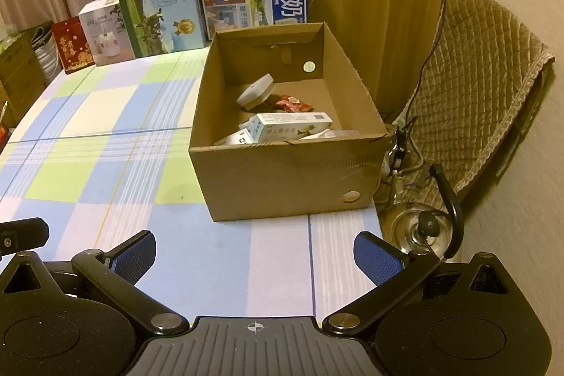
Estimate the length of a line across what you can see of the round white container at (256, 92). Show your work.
Real span ≈ 7.6 cm
Edges: (238, 105), (274, 82)
Span in pixels = √((274 - 238)² + (105 - 82)²) = 43 px
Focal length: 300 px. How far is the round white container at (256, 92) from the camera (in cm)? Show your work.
Distance = focal length × real span / span in pixels = 300 × 7.6 / 43 = 53.0 cm
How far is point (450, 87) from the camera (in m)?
0.708
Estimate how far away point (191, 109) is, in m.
0.580
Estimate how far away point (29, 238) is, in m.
0.147
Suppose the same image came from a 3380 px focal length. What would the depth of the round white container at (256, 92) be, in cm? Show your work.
Distance = focal length × real span / span in pixels = 3380 × 7.6 / 43 = 597.4 cm
